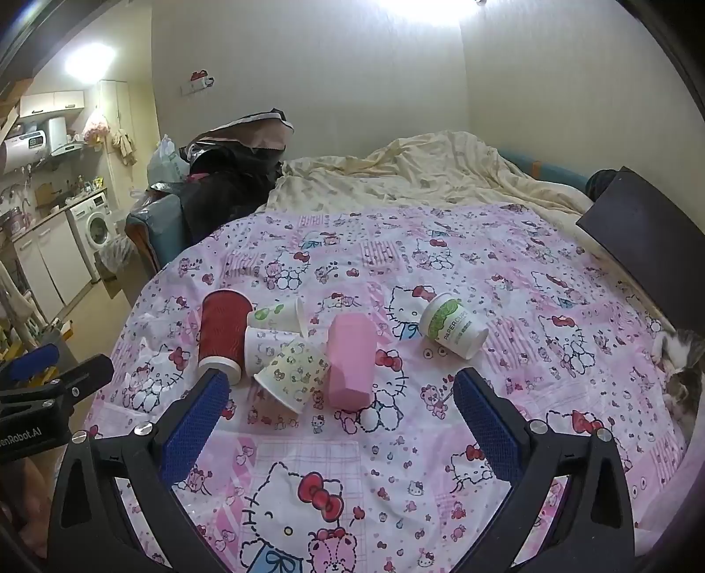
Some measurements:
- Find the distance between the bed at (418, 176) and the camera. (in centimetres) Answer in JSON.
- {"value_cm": 121.3}
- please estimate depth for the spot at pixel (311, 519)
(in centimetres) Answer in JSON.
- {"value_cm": 18.7}
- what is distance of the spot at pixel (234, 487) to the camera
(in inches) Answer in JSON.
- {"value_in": 8.5}
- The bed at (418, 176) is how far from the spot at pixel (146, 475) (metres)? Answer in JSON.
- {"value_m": 1.391}
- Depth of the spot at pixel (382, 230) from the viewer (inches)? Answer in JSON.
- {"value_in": 28.1}
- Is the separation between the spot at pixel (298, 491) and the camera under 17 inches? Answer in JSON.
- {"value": true}
